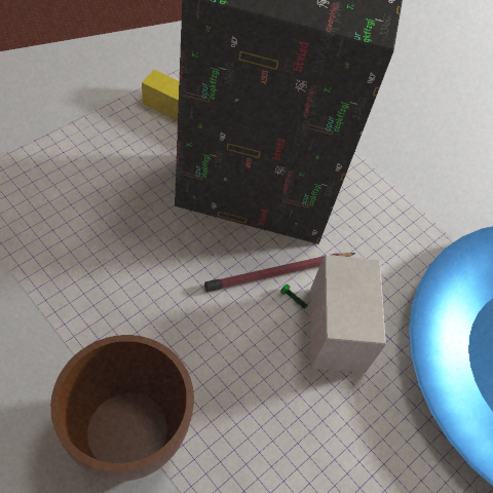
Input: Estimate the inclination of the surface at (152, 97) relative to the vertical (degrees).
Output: 0
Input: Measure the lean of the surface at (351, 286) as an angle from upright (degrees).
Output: 90
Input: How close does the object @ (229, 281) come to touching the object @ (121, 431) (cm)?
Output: 7.4
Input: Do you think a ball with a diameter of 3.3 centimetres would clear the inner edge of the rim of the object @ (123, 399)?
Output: yes
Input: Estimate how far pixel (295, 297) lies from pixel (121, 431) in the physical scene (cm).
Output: 14.1
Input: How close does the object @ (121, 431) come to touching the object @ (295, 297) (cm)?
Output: 10.3
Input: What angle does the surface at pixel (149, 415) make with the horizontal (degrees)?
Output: 0
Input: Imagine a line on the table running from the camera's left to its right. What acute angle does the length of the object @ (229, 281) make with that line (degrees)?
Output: 18
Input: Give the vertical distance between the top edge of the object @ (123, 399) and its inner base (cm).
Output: 5.6
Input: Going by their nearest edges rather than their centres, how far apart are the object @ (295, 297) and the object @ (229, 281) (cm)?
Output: 0.8
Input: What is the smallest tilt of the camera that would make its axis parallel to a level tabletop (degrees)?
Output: 57
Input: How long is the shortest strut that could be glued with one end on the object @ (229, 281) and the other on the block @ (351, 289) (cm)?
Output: 1.4
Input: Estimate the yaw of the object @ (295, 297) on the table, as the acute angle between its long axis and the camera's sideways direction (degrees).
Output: 42
